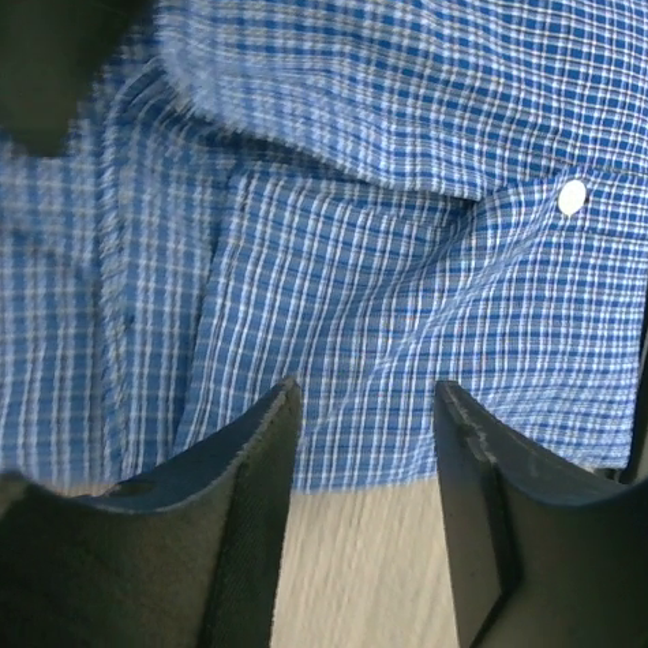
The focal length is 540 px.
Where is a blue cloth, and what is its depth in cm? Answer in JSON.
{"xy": [307, 184], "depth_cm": 18.4}
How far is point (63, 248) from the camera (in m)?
0.171
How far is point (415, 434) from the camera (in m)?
0.206
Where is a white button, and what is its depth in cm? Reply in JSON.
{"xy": [575, 194], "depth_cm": 20.4}
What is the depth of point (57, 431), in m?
0.178
